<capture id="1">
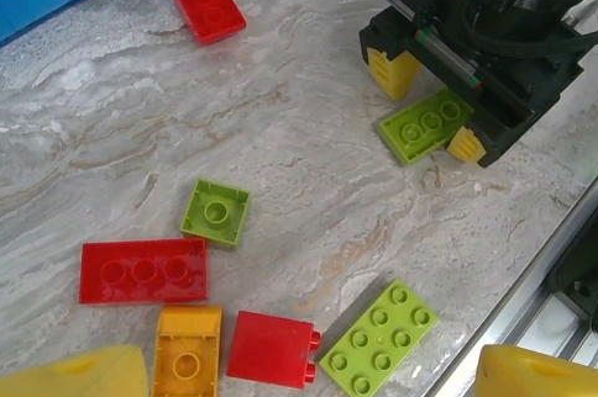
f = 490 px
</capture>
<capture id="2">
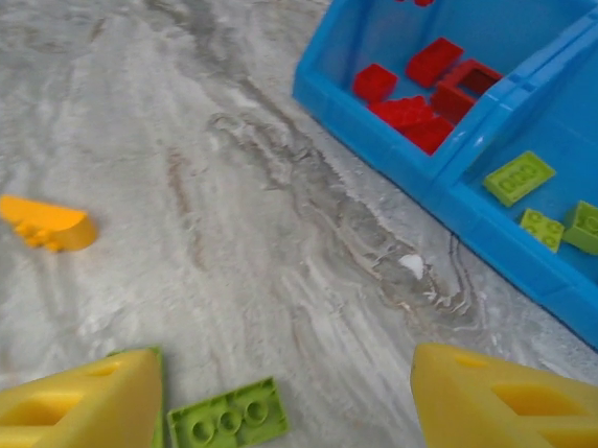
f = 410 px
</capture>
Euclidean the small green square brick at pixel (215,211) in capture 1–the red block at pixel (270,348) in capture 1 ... 0.08m
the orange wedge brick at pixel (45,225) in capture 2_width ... 0.03m
